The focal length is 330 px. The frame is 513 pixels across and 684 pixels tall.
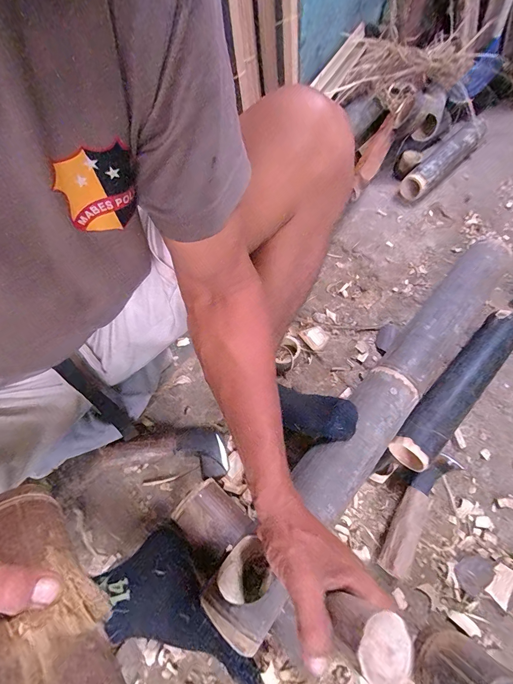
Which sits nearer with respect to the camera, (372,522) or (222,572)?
(222,572)

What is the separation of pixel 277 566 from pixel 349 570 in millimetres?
62

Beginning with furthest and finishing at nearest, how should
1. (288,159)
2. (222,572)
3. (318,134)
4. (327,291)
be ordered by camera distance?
1. (327,291)
2. (222,572)
3. (288,159)
4. (318,134)

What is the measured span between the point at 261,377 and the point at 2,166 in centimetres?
24.3

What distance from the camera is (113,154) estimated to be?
0.192m

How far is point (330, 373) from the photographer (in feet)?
2.130

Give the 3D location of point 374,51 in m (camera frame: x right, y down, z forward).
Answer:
(0.316, -0.777, 0.876)

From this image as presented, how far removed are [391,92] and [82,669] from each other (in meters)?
1.151

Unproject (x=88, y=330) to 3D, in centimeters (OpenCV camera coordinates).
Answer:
(-17.1, -1.1, 33.3)

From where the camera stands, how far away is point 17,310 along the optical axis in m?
0.241

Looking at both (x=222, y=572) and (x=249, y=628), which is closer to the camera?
(x=249, y=628)

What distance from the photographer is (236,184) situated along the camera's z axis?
254 mm

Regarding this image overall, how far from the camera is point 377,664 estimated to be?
21.0 cm

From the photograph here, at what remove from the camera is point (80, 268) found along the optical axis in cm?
24.9

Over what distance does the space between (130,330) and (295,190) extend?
0.263 metres

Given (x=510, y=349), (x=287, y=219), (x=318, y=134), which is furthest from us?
(x=510, y=349)

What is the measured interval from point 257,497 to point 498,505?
0.470m

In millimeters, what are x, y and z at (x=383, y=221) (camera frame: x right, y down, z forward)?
(340, -324, 879)

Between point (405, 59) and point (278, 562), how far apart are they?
1.104 m

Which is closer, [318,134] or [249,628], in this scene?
[318,134]

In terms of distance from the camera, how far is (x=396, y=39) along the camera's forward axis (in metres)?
0.812

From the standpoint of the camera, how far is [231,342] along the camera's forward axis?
326mm

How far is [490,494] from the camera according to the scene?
0.543 meters
